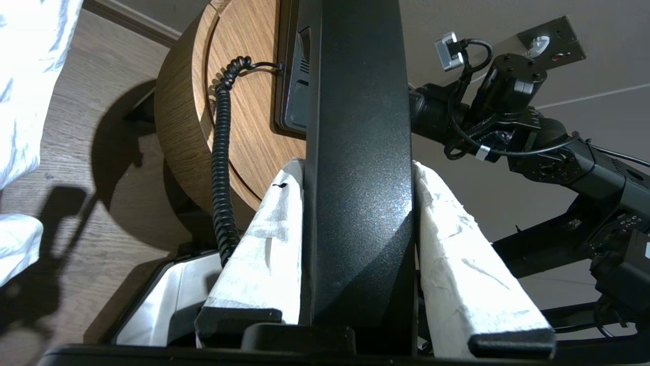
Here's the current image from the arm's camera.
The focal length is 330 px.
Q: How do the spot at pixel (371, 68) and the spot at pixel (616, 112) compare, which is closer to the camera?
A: The spot at pixel (371, 68)
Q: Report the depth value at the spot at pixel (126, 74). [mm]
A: About 870 mm
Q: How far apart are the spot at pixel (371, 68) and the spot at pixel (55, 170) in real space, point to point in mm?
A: About 914 mm
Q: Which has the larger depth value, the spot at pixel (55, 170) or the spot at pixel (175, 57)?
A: The spot at pixel (55, 170)
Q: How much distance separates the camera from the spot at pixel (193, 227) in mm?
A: About 989 mm
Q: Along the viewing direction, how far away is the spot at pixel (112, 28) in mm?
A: About 849 mm
